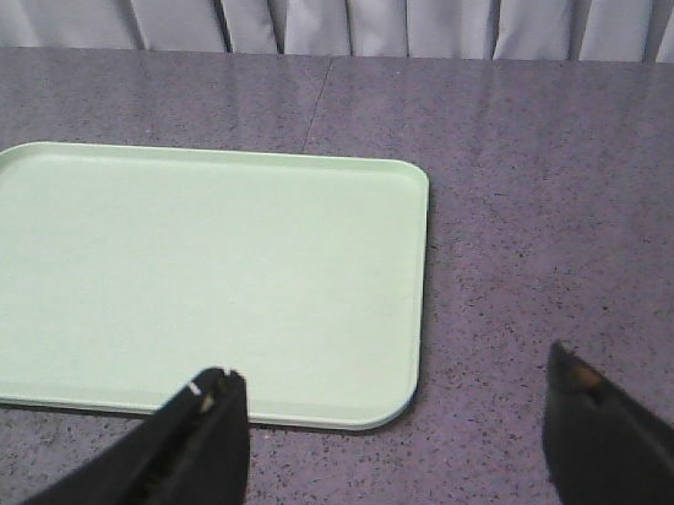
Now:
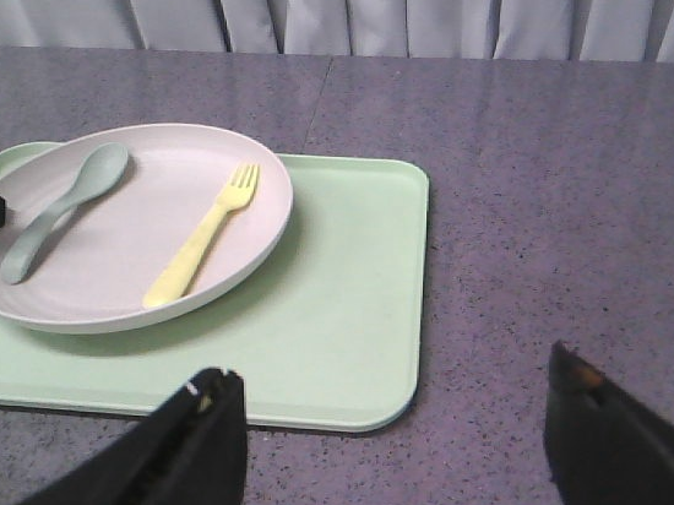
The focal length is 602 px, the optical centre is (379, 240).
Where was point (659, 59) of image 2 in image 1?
[659, 59]
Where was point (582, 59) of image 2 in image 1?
[582, 59]
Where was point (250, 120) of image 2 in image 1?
[250, 120]
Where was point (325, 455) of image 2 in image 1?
[326, 453]
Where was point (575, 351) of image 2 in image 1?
[574, 350]
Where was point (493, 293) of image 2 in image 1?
[493, 292]
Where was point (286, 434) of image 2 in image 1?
[286, 432]
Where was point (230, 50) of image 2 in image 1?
[231, 51]
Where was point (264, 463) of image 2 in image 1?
[265, 462]
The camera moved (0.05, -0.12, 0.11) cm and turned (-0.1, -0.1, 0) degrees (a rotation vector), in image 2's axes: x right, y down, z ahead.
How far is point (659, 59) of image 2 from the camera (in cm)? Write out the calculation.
Same point in image 1: (659, 59)
Lens distortion: small
Corrected for the turn = (659, 59) rotated by (0.1, 0.1, 0) degrees = (660, 58)
Parallax in x = 660 - 659 = 1 px, too small to triangulate
Depth: about 69.1 cm
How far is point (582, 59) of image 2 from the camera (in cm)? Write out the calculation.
Same point in image 1: (582, 59)
Lens distortion: small
Corrected for the turn = (582, 59) rotated by (0.1, 0.1, 0) degrees = (583, 58)
Parallax in x = 583 - 582 = 1 px, too small to triangulate
Depth: about 69.3 cm
